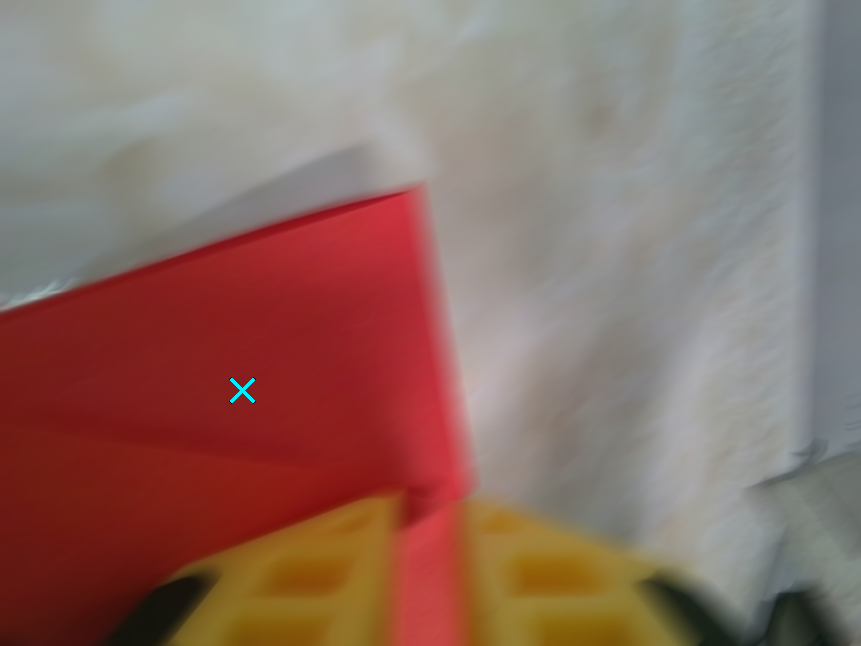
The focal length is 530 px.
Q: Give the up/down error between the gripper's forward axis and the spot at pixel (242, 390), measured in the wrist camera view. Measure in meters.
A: Up 0.03 m.
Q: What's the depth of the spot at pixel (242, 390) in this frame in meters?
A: 0.07 m.
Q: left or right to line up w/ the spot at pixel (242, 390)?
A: Left.
